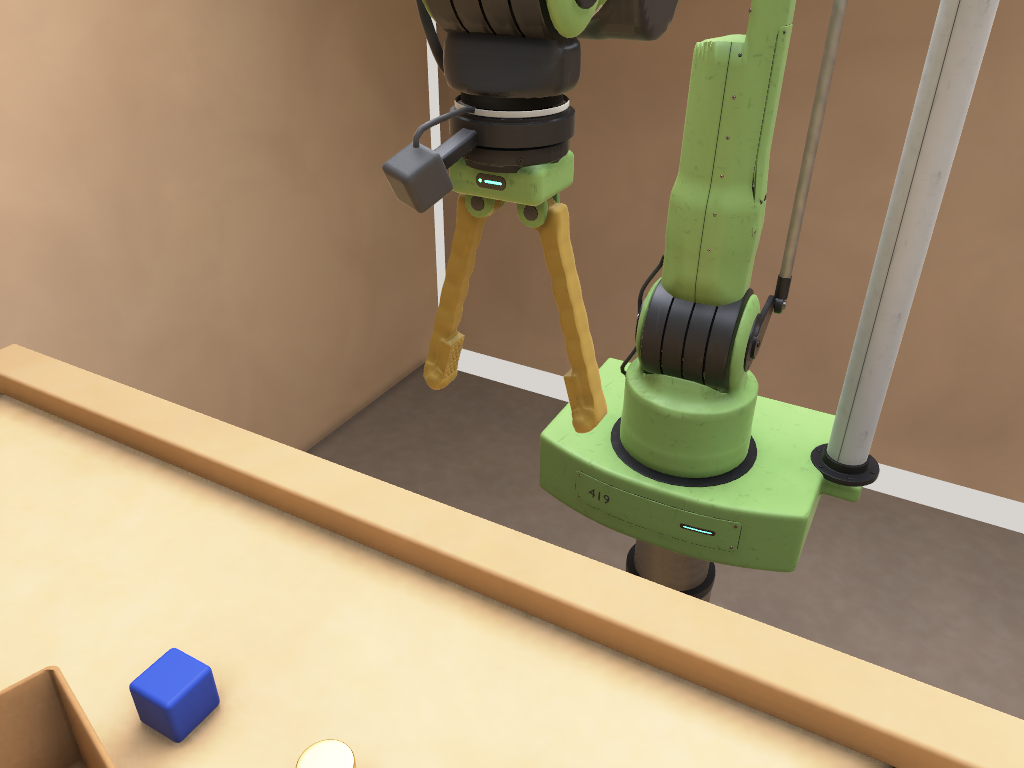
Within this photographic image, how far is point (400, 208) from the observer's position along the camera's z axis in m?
2.777

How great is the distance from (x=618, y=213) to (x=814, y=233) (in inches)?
24.74

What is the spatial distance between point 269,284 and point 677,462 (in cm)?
160.4

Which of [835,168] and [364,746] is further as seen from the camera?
[835,168]

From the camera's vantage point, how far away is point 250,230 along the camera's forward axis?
2.192 m

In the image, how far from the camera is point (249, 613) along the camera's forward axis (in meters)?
0.810

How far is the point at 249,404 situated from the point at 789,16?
1.911 m

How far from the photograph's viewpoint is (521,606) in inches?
31.81

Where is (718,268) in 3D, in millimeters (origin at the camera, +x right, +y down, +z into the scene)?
(244, -137, 947)

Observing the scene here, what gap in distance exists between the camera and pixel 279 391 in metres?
2.464

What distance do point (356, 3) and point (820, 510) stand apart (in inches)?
80.12

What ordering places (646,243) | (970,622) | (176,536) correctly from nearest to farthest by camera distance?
(176,536) → (970,622) → (646,243)

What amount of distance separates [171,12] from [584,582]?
5.521 feet

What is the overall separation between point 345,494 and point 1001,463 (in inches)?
89.20

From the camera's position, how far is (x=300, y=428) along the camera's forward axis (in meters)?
2.600

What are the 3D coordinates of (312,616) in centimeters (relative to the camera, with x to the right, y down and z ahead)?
(-20.1, 23.4, 80.7)

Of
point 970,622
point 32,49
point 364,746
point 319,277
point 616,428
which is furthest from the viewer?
point 319,277

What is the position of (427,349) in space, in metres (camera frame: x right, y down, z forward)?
(-0.335, -0.137, 3.176)

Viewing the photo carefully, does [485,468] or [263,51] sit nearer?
[263,51]

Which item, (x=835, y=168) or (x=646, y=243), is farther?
(x=646, y=243)

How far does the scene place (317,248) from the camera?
8.042ft

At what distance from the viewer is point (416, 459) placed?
8.604 ft

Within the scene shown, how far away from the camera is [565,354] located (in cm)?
304.3
